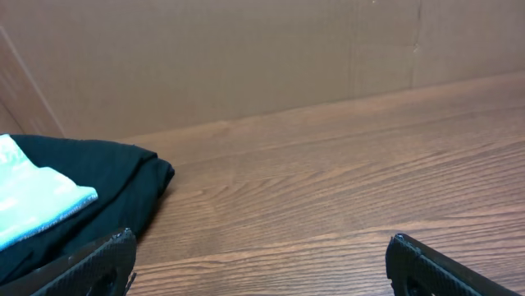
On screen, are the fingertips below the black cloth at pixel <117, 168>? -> yes
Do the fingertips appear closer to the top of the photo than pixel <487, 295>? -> yes
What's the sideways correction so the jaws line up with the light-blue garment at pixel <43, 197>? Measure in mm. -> left: 241mm
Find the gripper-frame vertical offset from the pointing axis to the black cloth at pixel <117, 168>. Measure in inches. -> down: 4.1in
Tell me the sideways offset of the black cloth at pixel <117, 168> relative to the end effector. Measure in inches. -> left: 7.5in
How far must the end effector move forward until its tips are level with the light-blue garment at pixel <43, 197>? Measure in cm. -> approximately 16.5cm
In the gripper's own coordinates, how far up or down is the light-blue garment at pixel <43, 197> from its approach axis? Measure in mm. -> down: 103mm
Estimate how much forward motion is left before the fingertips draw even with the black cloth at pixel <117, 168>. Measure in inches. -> approximately 9.1in
